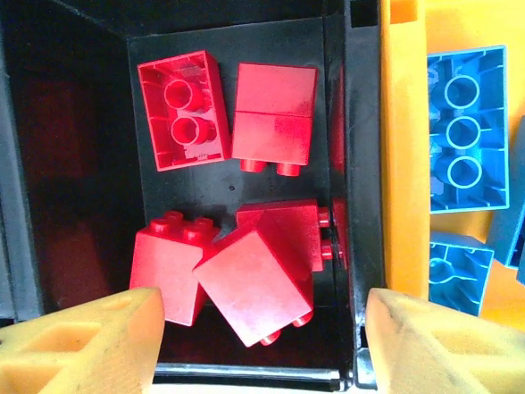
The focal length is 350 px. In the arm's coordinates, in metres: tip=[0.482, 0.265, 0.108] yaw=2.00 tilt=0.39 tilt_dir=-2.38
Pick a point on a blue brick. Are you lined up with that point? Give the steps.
Blue brick: at (510, 223)
Going straight down, the gripper lands at: (278, 257)
Error right in the image ≈ 0.097 m
Error up in the image ≈ 0.010 m
Image right, in the arm's axes = (cos(yaw), sin(yaw)) = (cos(2.00), sin(2.00)) = (-0.416, 0.909)
Image up, in the arm's axes = (-sin(yaw), cos(yaw)) = (-0.909, -0.416)
Move = error right × image right + error up × image up = 0.097 × (-0.416, 0.909) + 0.010 × (-0.909, -0.416) = (-0.049, 0.084) m
Target = tip + move = (0.482, 0.265) + (-0.049, 0.084) = (0.433, 0.349) m
Length of the move = √((-0.049)² + 0.084²) = 0.097 m
Lined up (within 0.02 m)? 0.097 ≥ 0.02, so no
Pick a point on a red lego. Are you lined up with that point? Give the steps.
Red lego: at (181, 86)
Going straight down, the gripper lands at: (278, 257)
Error right in the image ≈ -0.046 m
Error up in the image ≈ 0.068 m
Image right, in the arm's axes = (cos(yaw), sin(yaw)) = (cos(2.00), sin(2.00)) = (-0.416, 0.909)
Image up, in the arm's axes = (-sin(yaw), cos(yaw)) = (-0.909, -0.416)
Move = error right × image right + error up × image up = -0.046 × (-0.416, 0.909) + 0.068 × (-0.909, -0.416) = (-0.043, -0.070) m
Target = tip + move = (0.482, 0.265) + (-0.043, -0.070) = (0.439, 0.195) m
Length of the move = √((-0.043)² + (-0.070)²) = 0.082 m
Lined up (within 0.02 m)? 0.082 ≥ 0.02, so no
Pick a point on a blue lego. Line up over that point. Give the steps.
Blue lego: at (467, 79)
Going straight down, the gripper lands at: (278, 257)
Error right in the image ≈ 0.073 m
Error up in the image ≈ 0.069 m
Image right, in the arm's axes = (cos(yaw), sin(yaw)) = (cos(2.00), sin(2.00)) = (-0.416, 0.909)
Image up, in the arm's axes = (-sin(yaw), cos(yaw)) = (-0.909, -0.416)
Move = error right × image right + error up × image up = 0.073 × (-0.416, 0.909) + 0.069 × (-0.909, -0.416) = (-0.093, 0.038) m
Target = tip + move = (0.482, 0.265) + (-0.093, 0.038) = (0.389, 0.303) m
Length of the move = √((-0.093)² + 0.038²) = 0.100 m
Lined up before the move (within 0.02 m)? 0.100 ≥ 0.02, so no
